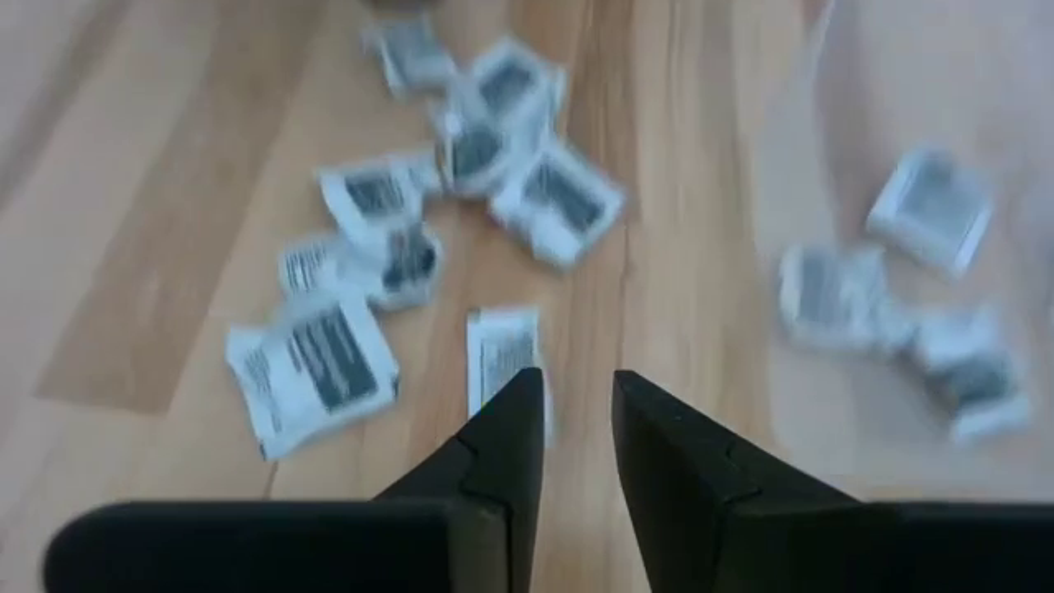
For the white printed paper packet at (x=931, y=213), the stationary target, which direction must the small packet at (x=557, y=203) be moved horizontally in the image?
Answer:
Right.
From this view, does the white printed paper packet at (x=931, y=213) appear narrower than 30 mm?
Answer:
No.
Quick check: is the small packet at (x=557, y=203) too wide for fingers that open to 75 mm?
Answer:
No.
